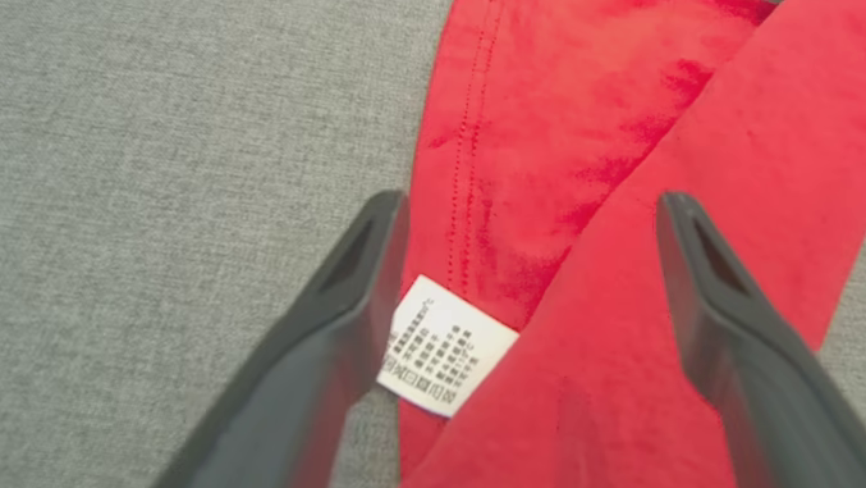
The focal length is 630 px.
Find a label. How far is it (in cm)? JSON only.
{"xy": [447, 340], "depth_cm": 14.7}
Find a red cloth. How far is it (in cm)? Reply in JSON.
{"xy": [635, 83], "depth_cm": 22.0}
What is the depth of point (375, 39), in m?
0.212
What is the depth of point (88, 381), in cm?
12.9
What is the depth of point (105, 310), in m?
0.138
